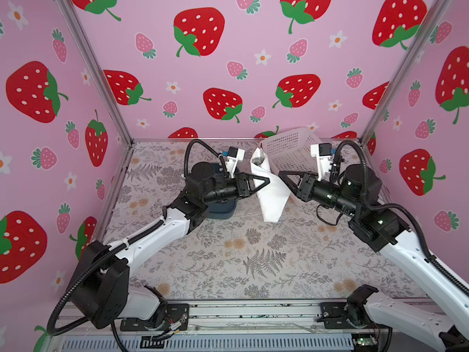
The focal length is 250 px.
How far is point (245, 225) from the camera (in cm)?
95.5
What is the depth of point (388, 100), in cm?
107.0
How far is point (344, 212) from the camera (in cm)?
56.1
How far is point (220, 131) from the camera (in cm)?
125.2
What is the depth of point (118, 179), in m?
1.146
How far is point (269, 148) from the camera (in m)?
1.128
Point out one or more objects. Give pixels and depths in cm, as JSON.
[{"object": "teal plastic tray", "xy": [222, 210], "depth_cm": 92.1}]
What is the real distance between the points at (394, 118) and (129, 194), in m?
1.172
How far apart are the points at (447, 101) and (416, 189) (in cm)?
32.1
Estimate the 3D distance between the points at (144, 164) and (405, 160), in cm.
110.6
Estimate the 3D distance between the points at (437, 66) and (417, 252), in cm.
67.6
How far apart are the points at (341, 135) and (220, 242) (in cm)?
82.4
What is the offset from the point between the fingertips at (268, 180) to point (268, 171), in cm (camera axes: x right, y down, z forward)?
0.0, -2.7, -0.5
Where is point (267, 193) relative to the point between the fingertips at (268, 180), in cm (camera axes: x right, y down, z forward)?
-0.3, 3.5, -1.0
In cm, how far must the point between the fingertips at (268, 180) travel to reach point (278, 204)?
7.1
